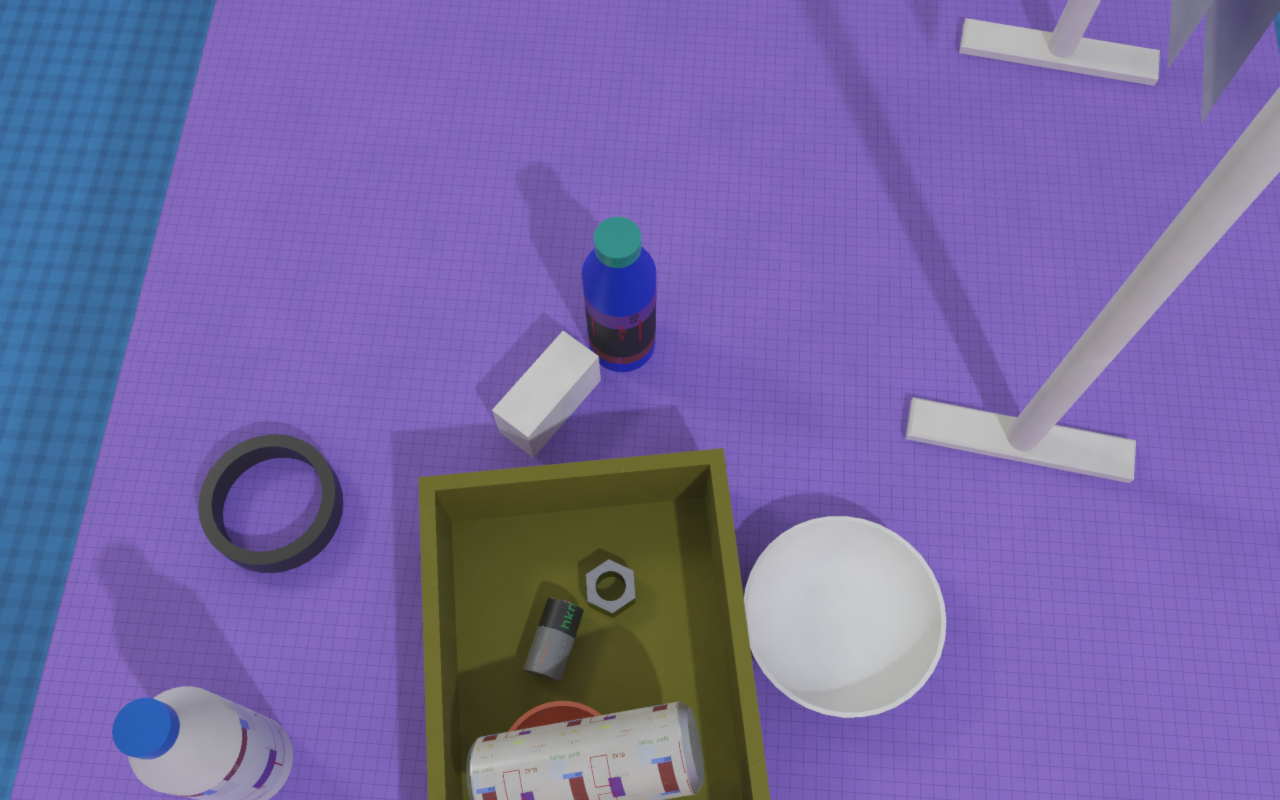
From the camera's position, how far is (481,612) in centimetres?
81.0

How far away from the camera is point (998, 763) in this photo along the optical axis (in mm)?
774

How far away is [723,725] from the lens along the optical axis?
0.781 metres

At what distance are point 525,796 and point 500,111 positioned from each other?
1.795ft

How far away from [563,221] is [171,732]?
0.480 meters

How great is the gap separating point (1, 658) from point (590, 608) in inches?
47.75

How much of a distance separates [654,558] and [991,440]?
0.837ft

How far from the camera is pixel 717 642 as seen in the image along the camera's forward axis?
2.630ft

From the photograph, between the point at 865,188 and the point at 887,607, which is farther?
the point at 865,188

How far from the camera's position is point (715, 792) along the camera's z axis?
30.13 inches

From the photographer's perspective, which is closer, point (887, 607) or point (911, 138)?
point (887, 607)

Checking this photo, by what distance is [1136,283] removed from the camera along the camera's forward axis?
624 millimetres

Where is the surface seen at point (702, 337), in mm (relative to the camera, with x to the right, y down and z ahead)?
(47, -47, 891)

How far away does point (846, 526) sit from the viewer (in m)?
0.803

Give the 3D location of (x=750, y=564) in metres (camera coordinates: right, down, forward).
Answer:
(0.077, 0.114, 0.825)

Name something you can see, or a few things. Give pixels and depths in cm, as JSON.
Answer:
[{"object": "can", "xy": [592, 758], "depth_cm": 68.1}, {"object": "bowl", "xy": [844, 616], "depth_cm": 80.7}]

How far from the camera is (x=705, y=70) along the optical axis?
38.72 inches

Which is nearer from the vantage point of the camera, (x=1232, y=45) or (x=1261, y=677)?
(x=1232, y=45)
